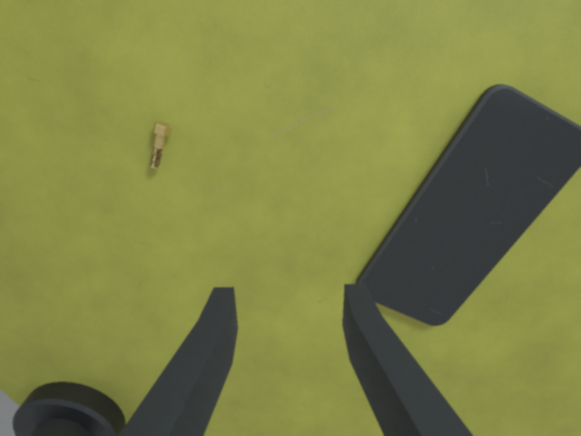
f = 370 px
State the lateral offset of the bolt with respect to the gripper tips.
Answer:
Left: 8 centimeters.
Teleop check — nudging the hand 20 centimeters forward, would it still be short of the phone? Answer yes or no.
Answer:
No.
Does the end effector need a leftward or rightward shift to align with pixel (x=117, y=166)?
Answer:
Left.
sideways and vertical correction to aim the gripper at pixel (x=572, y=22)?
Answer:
Right: 15 centimeters, then up: 9 centimeters.
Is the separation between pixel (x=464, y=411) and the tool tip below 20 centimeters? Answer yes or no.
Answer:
No.
